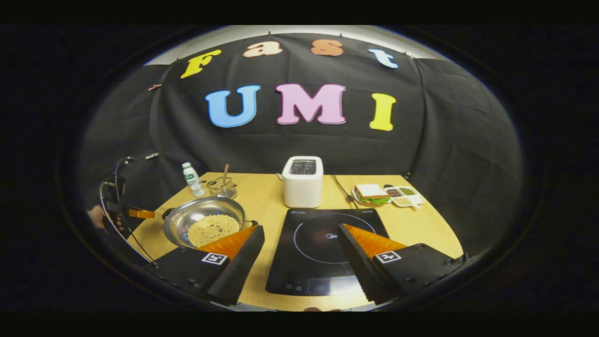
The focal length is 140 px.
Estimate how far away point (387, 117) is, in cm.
65.5
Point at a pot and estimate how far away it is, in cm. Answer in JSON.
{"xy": [187, 210], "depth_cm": 35.9}
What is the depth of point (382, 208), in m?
0.45
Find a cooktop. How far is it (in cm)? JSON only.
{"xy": [323, 252], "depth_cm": 27.0}
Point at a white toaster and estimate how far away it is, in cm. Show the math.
Position in the image: (303, 182)
Opposite edges: (283, 182), (322, 182)
Apparent span = 322 − 283 = 39 px
Actual span ≈ 11.7 cm
Distance = focal length × actual span / apparent span = 140 × 11.7 / 39 = 42.0 cm
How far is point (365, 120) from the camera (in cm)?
68.7
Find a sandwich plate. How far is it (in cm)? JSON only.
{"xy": [372, 193], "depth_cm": 47.9}
